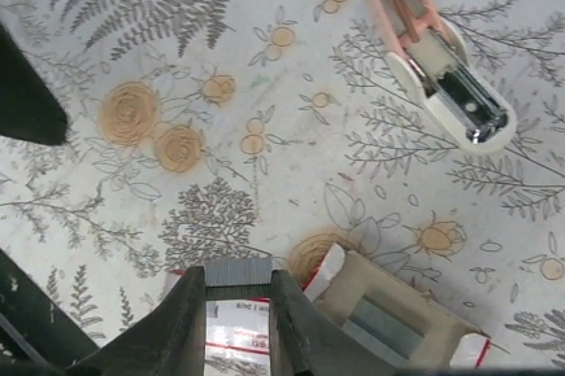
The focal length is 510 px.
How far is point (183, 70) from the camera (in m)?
0.290
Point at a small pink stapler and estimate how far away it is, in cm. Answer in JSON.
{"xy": [427, 61], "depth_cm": 22.8}
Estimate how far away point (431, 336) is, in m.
0.228
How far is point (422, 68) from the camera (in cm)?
22.9
